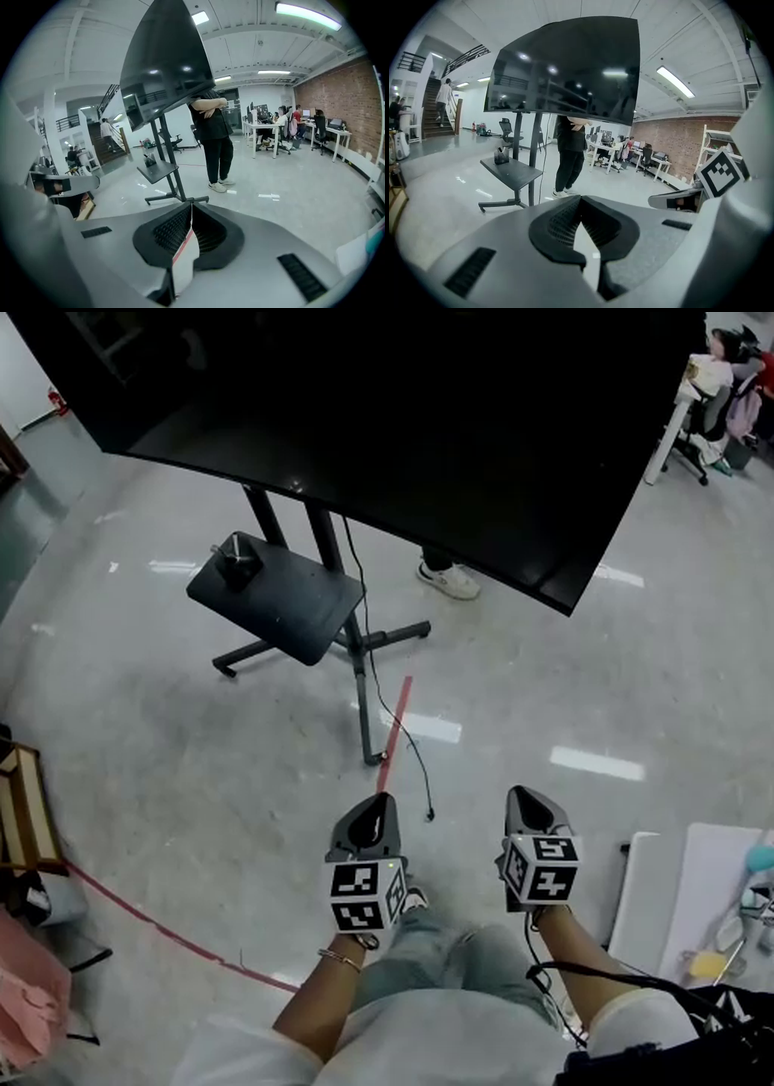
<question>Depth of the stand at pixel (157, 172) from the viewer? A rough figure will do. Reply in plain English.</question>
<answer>It's roughly 66 centimeters from the lens.</answer>
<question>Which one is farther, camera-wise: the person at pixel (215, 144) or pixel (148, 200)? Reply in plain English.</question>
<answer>That would be pixel (148, 200).</answer>
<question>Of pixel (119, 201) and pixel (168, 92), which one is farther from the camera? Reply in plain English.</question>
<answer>My answer is pixel (119, 201).</answer>
